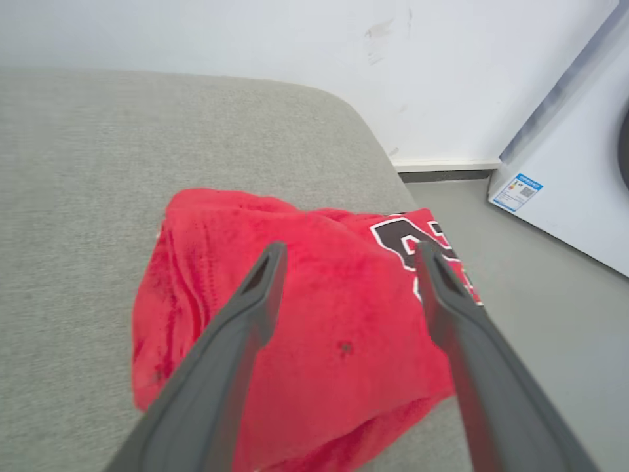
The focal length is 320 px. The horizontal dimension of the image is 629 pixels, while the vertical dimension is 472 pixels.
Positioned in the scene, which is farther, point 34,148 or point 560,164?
point 560,164

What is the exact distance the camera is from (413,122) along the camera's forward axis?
27.66 inches

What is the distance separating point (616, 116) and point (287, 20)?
2.271 feet

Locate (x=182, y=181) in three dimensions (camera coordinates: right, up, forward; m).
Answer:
(-0.098, 0.041, 0.249)

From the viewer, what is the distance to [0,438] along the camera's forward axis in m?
0.145

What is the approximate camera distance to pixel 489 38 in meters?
0.580

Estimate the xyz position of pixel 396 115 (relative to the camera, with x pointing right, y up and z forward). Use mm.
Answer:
(178, 262, 676)

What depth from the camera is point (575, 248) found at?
81.9 centimetres

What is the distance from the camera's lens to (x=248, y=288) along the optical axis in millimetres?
91

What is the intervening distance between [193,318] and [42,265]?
11.3cm

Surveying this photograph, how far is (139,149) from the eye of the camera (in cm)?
25.9

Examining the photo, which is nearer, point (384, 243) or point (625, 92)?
point (384, 243)

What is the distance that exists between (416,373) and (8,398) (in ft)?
0.660

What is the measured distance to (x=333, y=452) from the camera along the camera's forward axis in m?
0.155

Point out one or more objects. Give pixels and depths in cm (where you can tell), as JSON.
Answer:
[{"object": "garment", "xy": [320, 321], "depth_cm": 16.4}, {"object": "grey floor", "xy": [584, 354]}]

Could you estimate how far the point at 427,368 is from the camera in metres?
0.182

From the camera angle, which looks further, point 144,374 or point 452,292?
point 144,374

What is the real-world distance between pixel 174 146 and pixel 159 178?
4.0cm
